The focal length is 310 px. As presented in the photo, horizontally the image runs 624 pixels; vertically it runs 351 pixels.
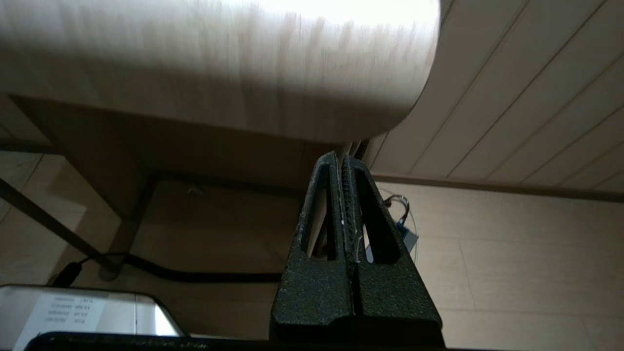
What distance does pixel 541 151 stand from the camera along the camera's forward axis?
2.666 ft

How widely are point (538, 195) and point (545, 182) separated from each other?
6.0cm

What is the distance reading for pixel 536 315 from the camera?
86.7cm

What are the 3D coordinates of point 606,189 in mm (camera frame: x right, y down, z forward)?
(907, 38, 963)

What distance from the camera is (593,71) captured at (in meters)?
0.60

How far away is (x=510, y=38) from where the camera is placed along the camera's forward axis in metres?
0.56

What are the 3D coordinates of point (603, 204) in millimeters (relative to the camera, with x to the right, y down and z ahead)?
(931, 87, 1001)

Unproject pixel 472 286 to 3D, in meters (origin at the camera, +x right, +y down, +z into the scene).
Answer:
(0.445, 0.307, 0.874)

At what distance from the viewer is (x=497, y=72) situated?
0.62 metres

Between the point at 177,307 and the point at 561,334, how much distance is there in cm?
101.5

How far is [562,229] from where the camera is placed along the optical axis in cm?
96.2

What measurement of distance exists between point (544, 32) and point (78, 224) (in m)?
1.09

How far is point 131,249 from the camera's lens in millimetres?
778

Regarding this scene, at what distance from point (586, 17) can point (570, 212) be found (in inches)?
27.46

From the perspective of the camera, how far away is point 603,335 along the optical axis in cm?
88.1

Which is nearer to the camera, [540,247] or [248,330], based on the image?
[248,330]

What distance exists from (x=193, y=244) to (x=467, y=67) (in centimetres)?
74.1

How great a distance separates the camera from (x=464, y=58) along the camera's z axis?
0.60 meters

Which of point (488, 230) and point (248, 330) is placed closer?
point (248, 330)

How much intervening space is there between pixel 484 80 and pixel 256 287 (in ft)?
2.26

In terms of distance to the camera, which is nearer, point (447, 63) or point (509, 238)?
point (447, 63)
